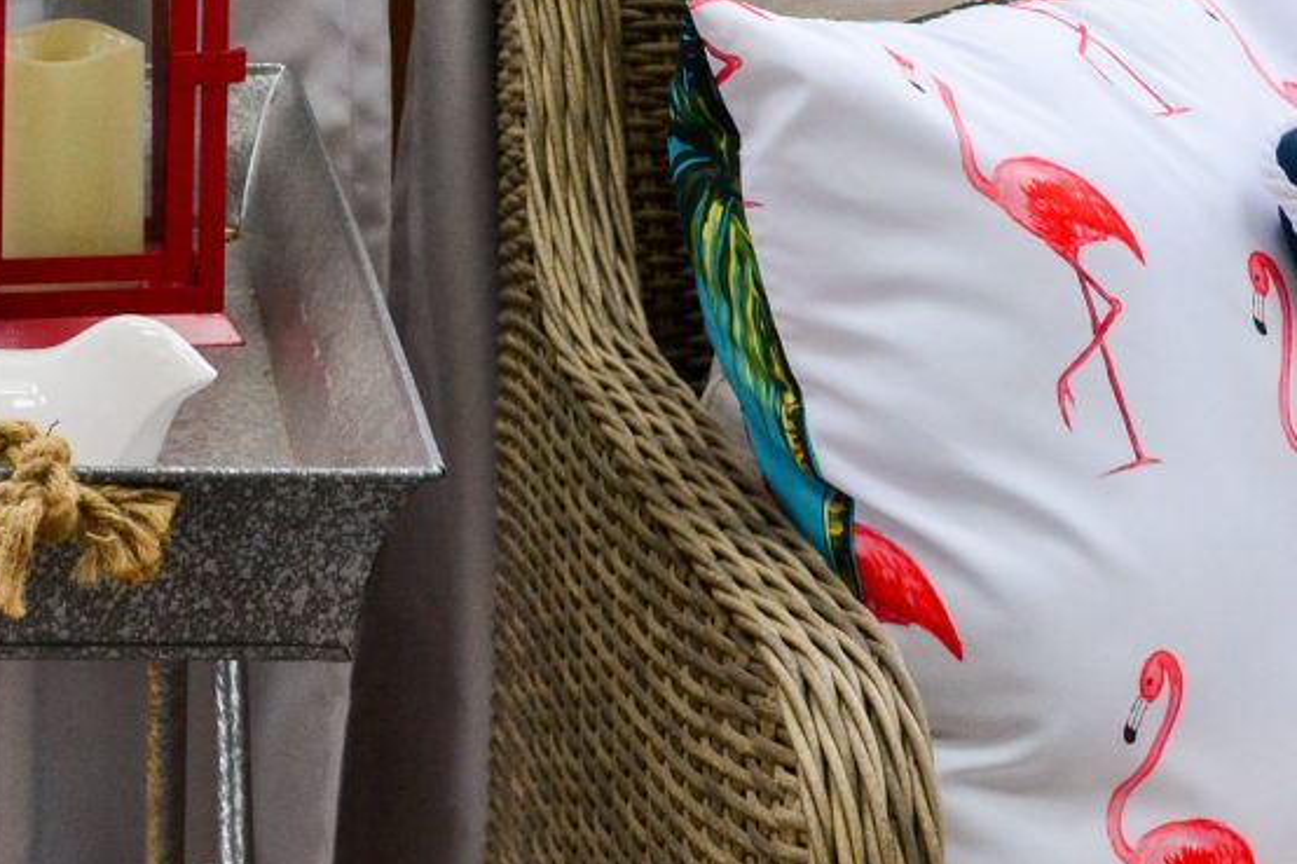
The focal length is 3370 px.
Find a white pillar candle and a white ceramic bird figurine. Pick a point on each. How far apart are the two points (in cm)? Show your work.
White pillar candle: at (73, 139), depth ≈ 142.0 cm
White ceramic bird figurine: at (33, 387), depth ≈ 129.7 cm
Difference in the image plane ≈ 10.1 cm
Depth difference = 142.0 - 129.7 = 12.3 cm
Total distance = √(difference in the image plane² + depth difference²) = √(10.1² + 12.3²) = 15.9 cm
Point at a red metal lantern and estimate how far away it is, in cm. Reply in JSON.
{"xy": [85, 12], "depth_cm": 142.5}
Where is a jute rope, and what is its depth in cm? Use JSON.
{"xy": [19, 509], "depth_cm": 118.7}
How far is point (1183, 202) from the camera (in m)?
1.372
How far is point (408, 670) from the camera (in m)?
1.822
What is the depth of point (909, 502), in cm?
132.8
